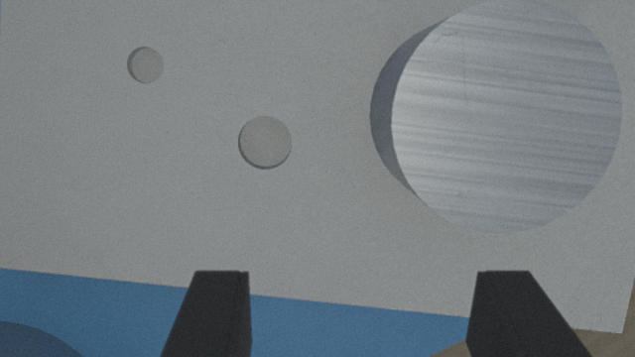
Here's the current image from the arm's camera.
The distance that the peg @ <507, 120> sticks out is 35 mm.
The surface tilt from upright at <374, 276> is 90°.
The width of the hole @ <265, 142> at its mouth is 15 mm.
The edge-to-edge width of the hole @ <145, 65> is 10 mm.
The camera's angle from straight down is 9°.
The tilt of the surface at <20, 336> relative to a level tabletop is 86°.
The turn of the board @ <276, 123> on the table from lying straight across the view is 7°.
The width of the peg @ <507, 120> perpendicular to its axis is 52 mm.
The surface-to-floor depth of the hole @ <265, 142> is 7 mm.
